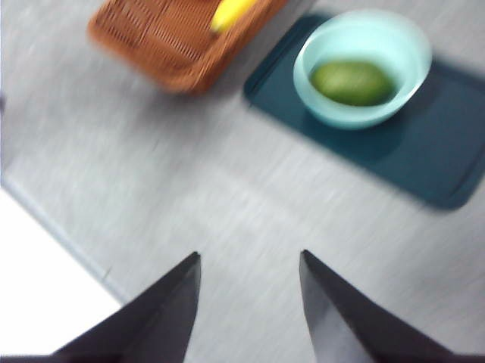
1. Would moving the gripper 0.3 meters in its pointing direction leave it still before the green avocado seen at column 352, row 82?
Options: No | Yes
No
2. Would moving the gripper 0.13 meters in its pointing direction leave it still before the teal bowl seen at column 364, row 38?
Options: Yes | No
Yes
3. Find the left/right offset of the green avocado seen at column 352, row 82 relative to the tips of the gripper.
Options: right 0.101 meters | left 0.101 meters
right 0.101 meters
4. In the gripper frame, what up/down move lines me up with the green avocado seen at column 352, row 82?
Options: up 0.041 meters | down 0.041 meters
up 0.041 meters
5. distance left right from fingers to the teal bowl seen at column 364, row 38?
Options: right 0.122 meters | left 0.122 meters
right 0.122 meters
